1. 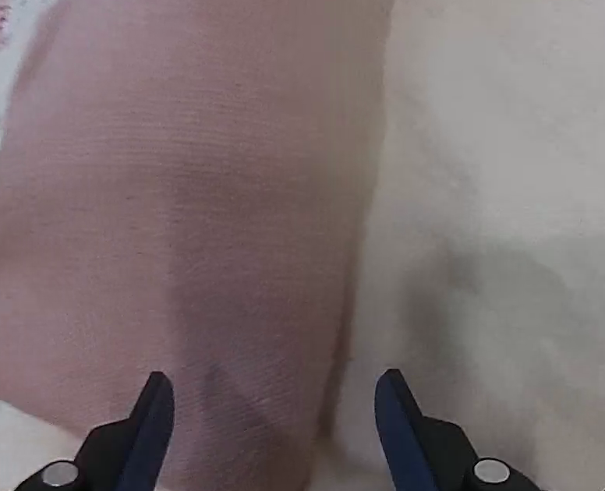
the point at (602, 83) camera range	119 mm
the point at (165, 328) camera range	137 mm
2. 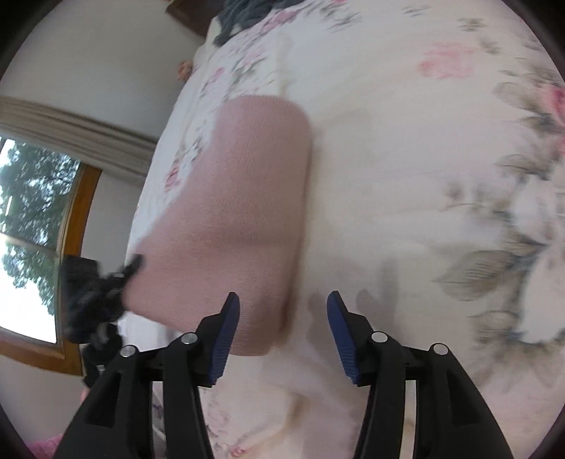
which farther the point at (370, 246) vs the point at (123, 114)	the point at (123, 114)
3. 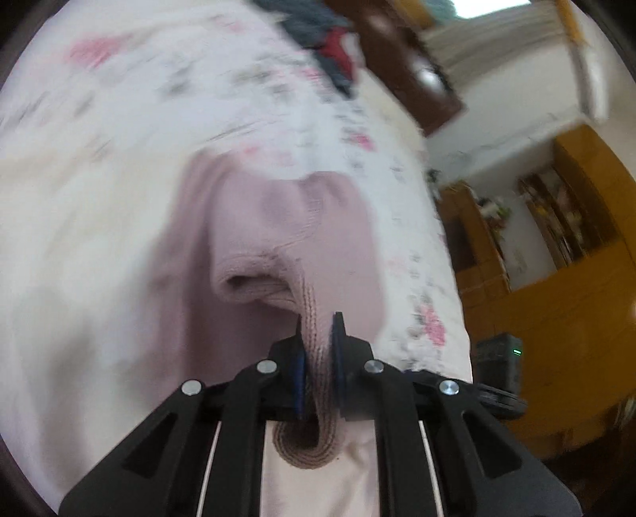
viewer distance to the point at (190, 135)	218 mm
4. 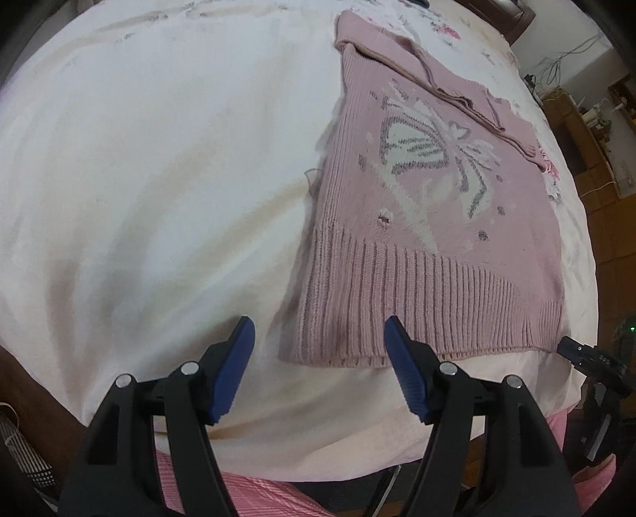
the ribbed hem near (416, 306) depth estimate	168 mm
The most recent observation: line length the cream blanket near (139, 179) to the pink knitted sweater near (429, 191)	228 mm
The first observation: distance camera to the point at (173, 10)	132 mm
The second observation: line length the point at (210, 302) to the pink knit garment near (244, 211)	83 mm
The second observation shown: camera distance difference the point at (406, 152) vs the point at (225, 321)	56 mm
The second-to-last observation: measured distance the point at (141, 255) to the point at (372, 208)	458 mm
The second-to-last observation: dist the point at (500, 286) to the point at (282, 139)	1836 mm
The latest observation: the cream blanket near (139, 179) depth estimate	120 mm
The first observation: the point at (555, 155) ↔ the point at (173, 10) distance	122 mm
